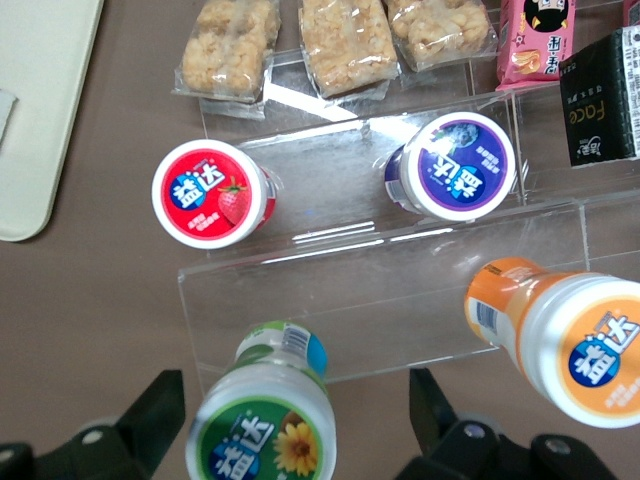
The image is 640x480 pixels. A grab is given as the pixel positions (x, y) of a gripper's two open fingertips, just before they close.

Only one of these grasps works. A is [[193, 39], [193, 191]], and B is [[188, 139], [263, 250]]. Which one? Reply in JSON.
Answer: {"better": "B", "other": "finger_hits_object"}

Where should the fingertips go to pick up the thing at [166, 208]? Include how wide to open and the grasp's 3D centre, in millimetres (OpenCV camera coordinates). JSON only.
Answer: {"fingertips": [[213, 262], [232, 131]], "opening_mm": 75, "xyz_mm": [-58, -24, 219]}

